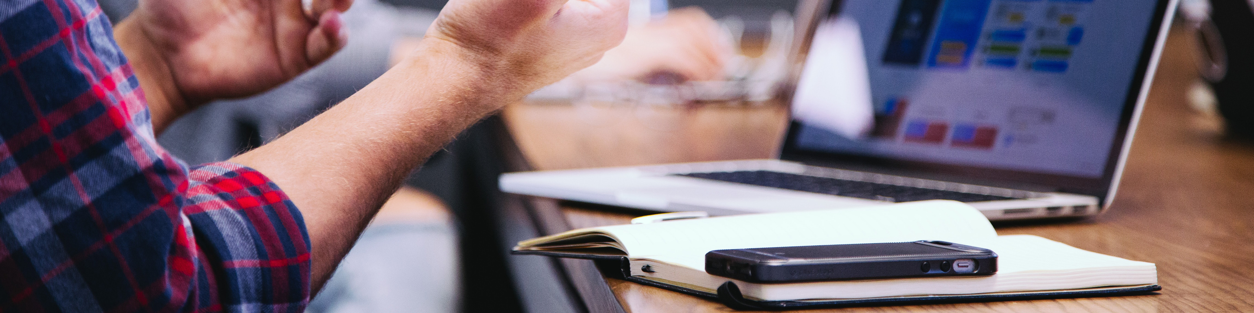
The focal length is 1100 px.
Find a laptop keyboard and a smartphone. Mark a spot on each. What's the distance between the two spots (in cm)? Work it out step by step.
Laptop keyboard: pixel (842, 186), depth ≈ 64.3 cm
Smartphone: pixel (852, 260), depth ≈ 38.3 cm
Difference across the image ≈ 5.1 cm
Depth difference = 64.3 - 38.3 = 26.0 cm
Straight-line distance = √(difference across the image² + depth difference²) = √(5.1² + 26.0²) = 26.5 cm
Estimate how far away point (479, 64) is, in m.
0.49
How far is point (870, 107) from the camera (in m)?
0.76
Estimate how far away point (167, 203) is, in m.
0.39
